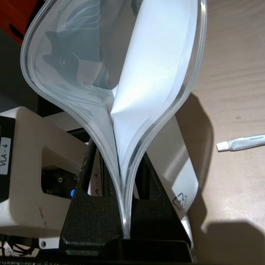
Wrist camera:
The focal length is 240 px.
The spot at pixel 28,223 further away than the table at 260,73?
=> No
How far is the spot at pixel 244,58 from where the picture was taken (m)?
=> 0.329 meters
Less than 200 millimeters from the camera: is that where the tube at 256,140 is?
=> No
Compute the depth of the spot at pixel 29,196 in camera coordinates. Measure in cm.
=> 24.6 centimeters
